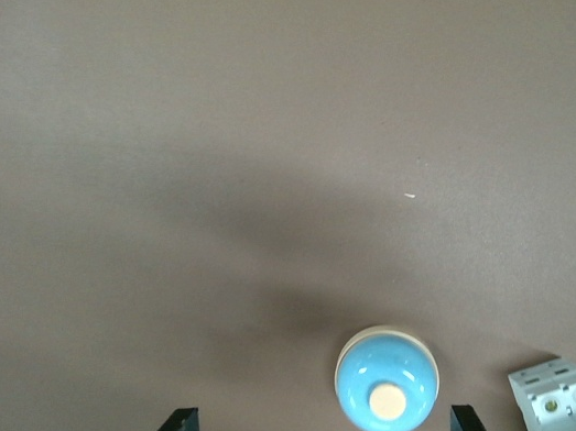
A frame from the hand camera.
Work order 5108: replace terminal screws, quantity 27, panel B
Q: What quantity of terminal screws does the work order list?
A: 27 screws
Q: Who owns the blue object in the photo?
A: Can't tell from the photo.
Q: Where does the white circuit breaker at (571, 428) lie vertically with respect to the gripper's line of approach, according to the wrist camera? [centimeters] Leave out the unit. Positive means down.
A: 3.1
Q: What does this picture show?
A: A plain brownish-grey surface seen from above, with a shiny round blue object topped by a cream knob, a white boxy part at the right edge, and two dark gripper tips at the bottom.
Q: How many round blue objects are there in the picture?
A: There is one round blue object.
